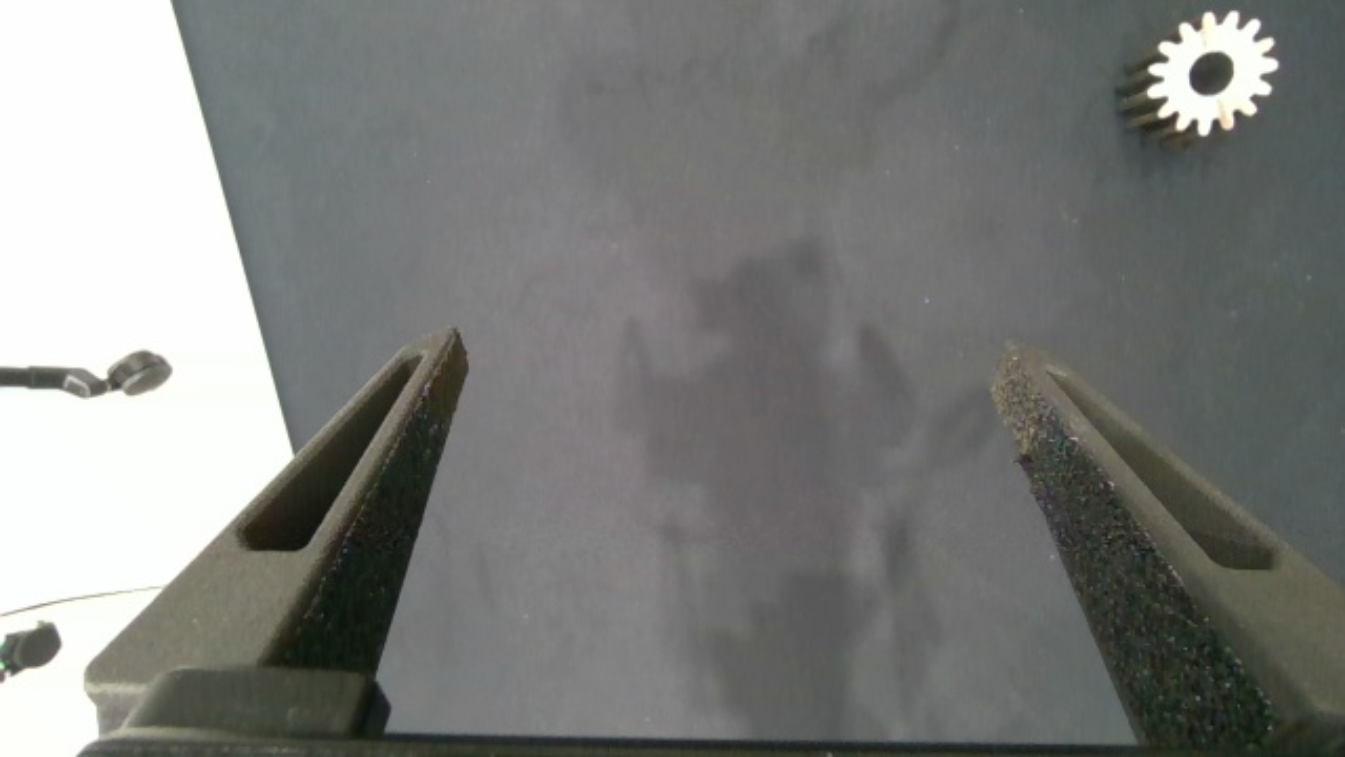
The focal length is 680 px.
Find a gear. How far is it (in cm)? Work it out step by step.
Location: (1192, 85)
Edges: (1165, 42), (1232, 117)
Apparent span = sqrt((1232 - 1165)**2 + (117 - 42)**2) = 101 px
Physical span ~ 3.8 cm
Depth = focal length * physical span / apparent span = 680 * 3.8 / 101 = 25.6 cm
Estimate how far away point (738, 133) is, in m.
0.30
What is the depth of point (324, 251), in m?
0.33
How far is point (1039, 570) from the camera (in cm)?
31.6
